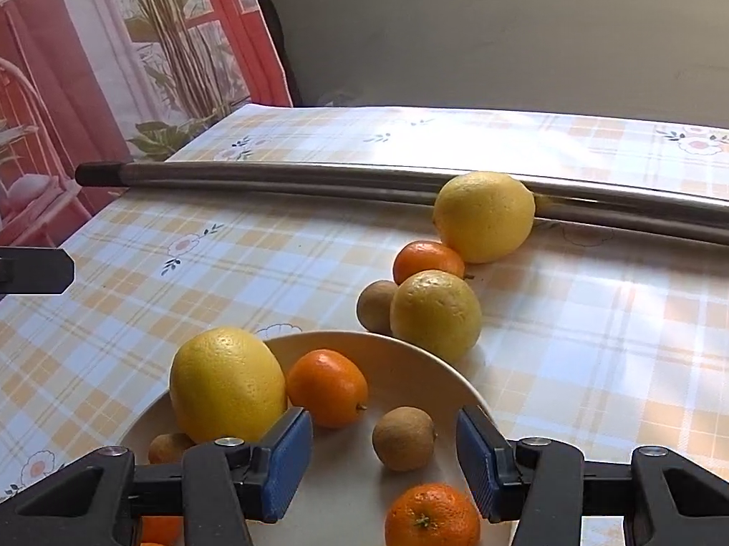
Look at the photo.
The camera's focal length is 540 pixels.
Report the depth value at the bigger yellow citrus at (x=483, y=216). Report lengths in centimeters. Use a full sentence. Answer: The depth of the bigger yellow citrus at (x=483, y=216) is 29.8 cm.
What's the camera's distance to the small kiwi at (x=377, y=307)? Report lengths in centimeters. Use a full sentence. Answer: The small kiwi at (x=377, y=307) sits 29.1 cm from the camera.
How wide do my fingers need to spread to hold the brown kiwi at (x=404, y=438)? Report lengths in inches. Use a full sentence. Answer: To fit around the brown kiwi at (x=404, y=438), the fingers should spread 1.1 in.
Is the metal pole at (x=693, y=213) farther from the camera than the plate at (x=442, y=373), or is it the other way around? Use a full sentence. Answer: Checking the metal pole at (x=693, y=213) against the plate at (x=442, y=373), the farther from the camera turns out to be the metal pole.
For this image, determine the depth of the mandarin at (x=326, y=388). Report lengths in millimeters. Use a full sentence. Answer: The range from the camera to the mandarin at (x=326, y=388) is 239 mm.
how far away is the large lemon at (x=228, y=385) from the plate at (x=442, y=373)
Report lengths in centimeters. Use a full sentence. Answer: The straight-line distance between the plate at (x=442, y=373) and the large lemon at (x=228, y=385) is 9.6 cm.
